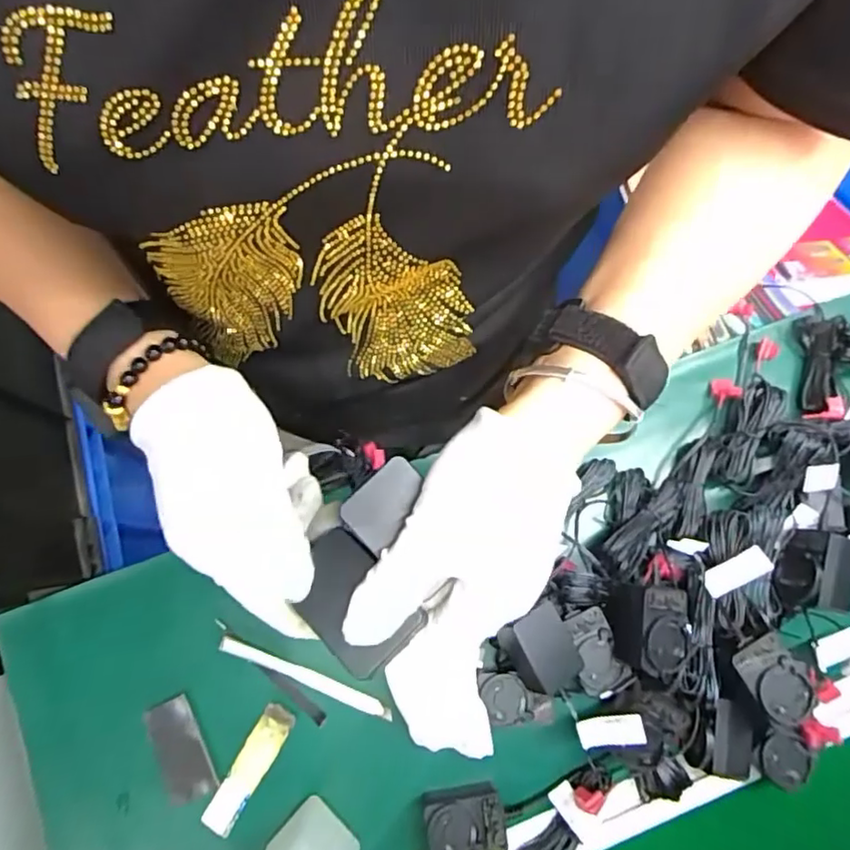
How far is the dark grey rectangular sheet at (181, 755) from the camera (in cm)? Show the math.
Edge pixels: (163, 702), (197, 800)
Actual span across the view ~ 7.9 cm
Span in the image = sqrt((197 - 163)**2 + (800 - 702)**2) = 104 px
Focal length ~ 600 px
Distance = focal length * actual span / span in the image = 600 * 7.9 / 104 = 45.6 cm
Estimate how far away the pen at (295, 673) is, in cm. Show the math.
Edge pixels: (221, 640), (390, 714)
Actual span across the view ~ 14.5 cm
Span in the image = sqrt((390 - 221)**2 + (714 - 640)**2) = 184 px
Distance = focal length * actual span / span in the image = 600 * 14.5 / 184 = 47.3 cm
